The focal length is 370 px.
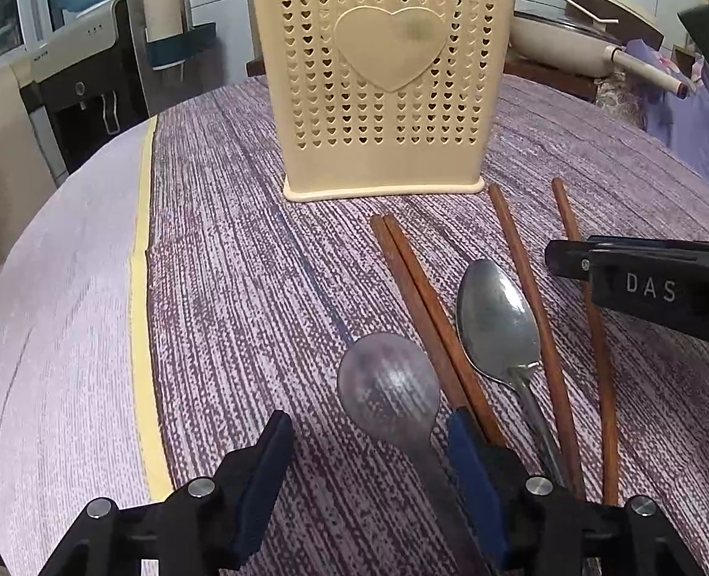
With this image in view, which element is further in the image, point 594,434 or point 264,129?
point 264,129

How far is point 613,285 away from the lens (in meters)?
0.089

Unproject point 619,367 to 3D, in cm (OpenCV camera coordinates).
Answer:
(11.8, 3.3, 13.1)

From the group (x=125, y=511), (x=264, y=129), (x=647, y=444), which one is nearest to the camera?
(x=125, y=511)

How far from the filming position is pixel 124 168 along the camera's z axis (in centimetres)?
30.2

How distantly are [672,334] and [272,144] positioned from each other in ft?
1.060

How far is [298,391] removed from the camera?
134 mm

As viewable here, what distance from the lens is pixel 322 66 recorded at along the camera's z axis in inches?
6.58

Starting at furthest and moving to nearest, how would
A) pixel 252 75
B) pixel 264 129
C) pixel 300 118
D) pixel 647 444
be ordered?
pixel 252 75
pixel 264 129
pixel 300 118
pixel 647 444

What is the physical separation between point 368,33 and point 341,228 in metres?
0.109

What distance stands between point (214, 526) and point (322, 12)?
0.671 ft

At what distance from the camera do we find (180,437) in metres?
0.121

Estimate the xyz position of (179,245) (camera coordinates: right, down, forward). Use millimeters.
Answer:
(-105, -27, 203)

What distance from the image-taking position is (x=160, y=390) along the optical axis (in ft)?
0.445

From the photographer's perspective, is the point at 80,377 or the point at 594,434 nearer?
the point at 594,434

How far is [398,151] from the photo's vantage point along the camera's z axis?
209 mm

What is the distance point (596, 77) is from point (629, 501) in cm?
90.3

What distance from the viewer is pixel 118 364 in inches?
5.71

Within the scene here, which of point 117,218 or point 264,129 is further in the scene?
point 264,129

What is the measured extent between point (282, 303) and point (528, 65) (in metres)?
0.785

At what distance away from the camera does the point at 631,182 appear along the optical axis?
0.844 feet

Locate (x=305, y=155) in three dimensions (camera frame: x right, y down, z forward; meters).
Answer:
(-0.029, -0.079, 0.207)

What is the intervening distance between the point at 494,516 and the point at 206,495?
0.063 m
